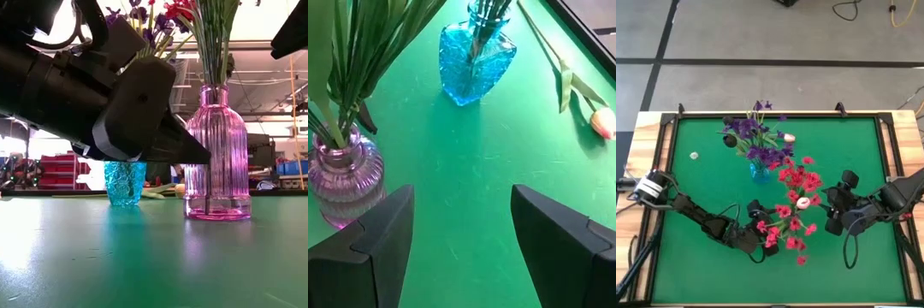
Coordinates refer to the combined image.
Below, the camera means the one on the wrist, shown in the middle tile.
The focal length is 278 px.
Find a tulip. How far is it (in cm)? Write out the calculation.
Pixel: (603, 122)
Edges: (599, 109), (610, 140)
Span in the image = √((610 − 599)² + (140 − 109)²) = 33 px
True span ≈ 4.5 cm
Distance = focal length × true span / span in the image = 278 × 4.5 / 33 = 37.9 cm
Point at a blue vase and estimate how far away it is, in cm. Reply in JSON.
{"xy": [476, 55], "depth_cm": 30.4}
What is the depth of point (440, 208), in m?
0.30
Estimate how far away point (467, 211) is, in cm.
30.4
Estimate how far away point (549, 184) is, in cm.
34.0
